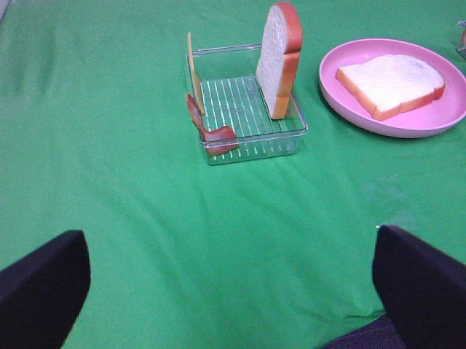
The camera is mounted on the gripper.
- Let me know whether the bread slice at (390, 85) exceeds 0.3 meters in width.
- no
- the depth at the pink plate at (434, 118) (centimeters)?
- 50.8 centimeters
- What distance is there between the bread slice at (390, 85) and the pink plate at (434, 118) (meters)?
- 0.075 meters
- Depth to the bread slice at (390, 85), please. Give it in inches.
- 20.3 inches
